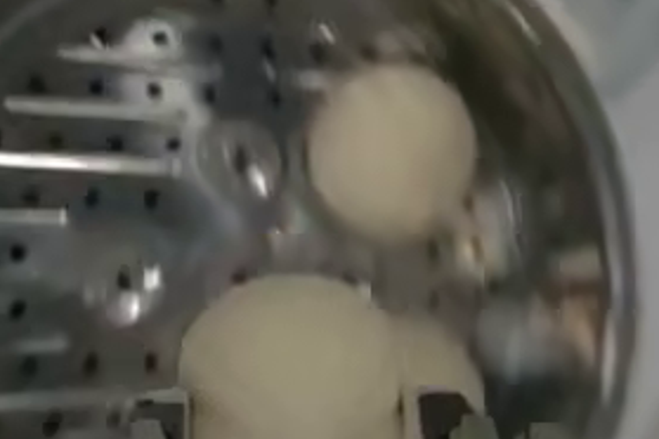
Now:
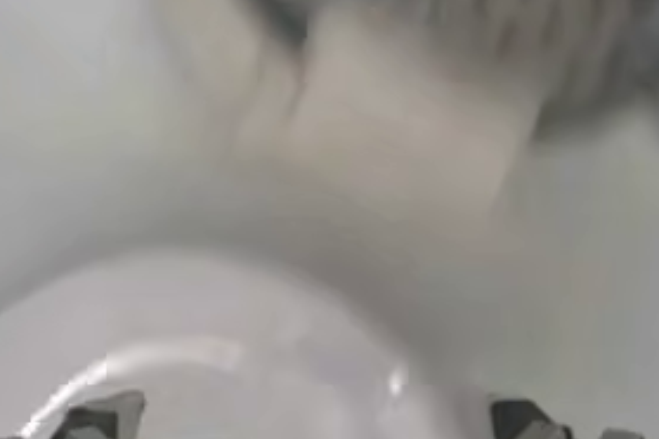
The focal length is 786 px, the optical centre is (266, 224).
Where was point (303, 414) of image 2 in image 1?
out of view
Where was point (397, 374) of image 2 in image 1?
out of view
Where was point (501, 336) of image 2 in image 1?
out of view
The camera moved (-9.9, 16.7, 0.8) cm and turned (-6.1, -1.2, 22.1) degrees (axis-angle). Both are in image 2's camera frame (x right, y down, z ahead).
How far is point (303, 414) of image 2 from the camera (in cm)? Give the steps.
In image 1: out of view, so can't triangulate
Depth ~ 43.8 cm
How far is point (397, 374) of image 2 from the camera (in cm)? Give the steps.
In image 1: out of view, so can't triangulate
Depth ~ 45.0 cm
